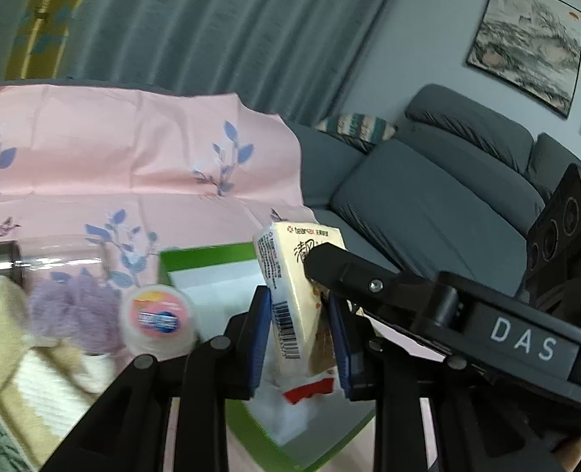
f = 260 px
- Based on this photo, what's the distance between the pink leaf-printed cloth at (112, 143) and point (185, 186)?
- 7.9 inches.
